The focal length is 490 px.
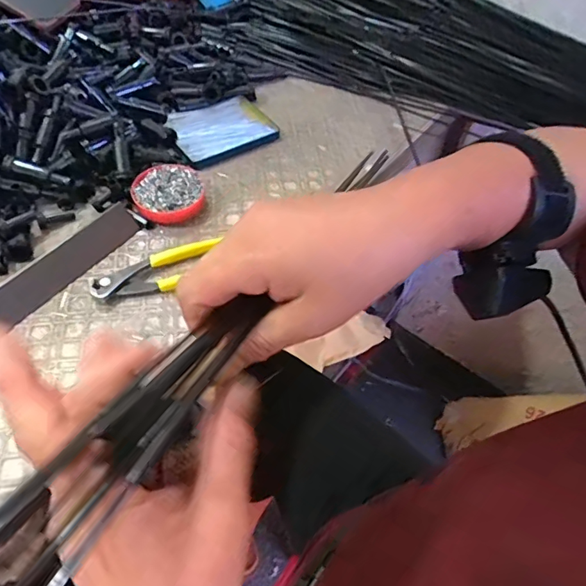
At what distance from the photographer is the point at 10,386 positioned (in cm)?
16.8

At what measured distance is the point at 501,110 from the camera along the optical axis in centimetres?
67.8

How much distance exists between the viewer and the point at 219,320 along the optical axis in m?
0.237

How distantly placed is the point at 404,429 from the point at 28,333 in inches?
39.75

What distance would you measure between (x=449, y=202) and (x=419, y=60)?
23.18 inches

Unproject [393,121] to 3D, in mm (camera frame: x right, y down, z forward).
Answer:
(139, -238, 686)

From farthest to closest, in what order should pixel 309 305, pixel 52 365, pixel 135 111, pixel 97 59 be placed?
1. pixel 97 59
2. pixel 135 111
3. pixel 52 365
4. pixel 309 305

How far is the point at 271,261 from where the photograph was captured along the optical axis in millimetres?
216

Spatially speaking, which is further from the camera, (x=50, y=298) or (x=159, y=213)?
(x=159, y=213)

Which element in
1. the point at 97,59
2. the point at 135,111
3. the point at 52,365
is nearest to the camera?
the point at 52,365

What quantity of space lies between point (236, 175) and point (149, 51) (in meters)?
0.279

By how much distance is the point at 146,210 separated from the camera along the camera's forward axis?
52.9 centimetres

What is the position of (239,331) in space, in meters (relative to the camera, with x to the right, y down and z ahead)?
(-0.026, 0.018, 0.240)

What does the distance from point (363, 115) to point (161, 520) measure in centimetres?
63.5

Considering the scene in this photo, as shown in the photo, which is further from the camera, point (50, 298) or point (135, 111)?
point (135, 111)

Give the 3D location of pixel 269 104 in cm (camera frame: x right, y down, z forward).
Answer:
(-3.3, -26.7, 70.2)

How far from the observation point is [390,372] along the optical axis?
1359mm

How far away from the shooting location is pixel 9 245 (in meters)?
0.489

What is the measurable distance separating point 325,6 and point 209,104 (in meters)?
0.311

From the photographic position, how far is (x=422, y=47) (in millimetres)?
757

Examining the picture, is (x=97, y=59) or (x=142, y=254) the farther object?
(x=97, y=59)

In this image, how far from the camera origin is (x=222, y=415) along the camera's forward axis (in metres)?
0.205

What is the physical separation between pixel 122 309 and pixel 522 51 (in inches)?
26.59
